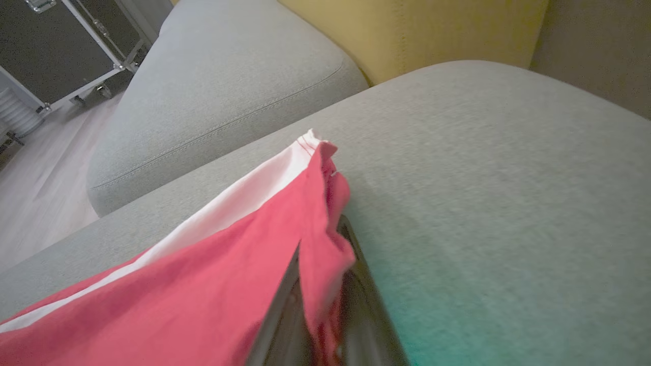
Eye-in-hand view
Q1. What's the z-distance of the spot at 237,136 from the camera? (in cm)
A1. 41.4 centimeters

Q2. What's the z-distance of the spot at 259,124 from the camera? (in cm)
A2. 41.4 centimeters

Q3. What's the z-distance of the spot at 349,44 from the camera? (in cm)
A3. 47.8 centimeters

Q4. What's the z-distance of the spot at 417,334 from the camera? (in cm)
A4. 12.0 centimeters

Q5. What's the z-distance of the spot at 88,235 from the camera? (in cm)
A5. 26.0 centimeters

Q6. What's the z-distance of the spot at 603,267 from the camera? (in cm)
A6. 11.8 centimeters

